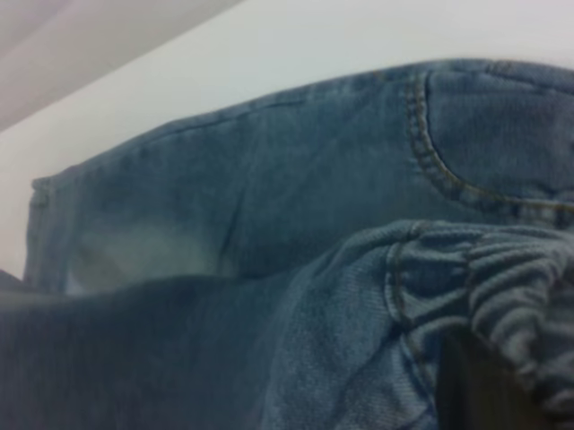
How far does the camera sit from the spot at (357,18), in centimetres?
Approximately 32.5 cm.
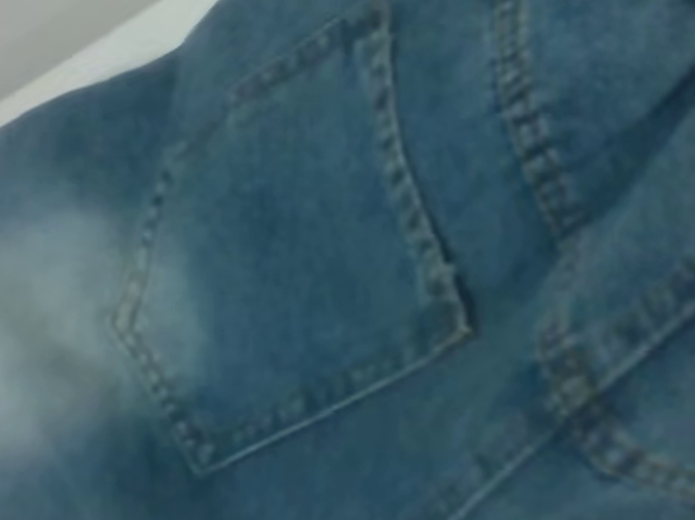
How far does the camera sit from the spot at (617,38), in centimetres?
Approximately 28.9 cm.
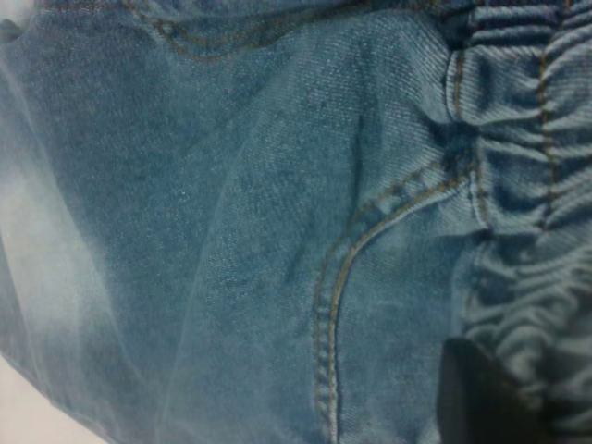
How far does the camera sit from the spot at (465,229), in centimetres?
Approximately 14.6 cm.
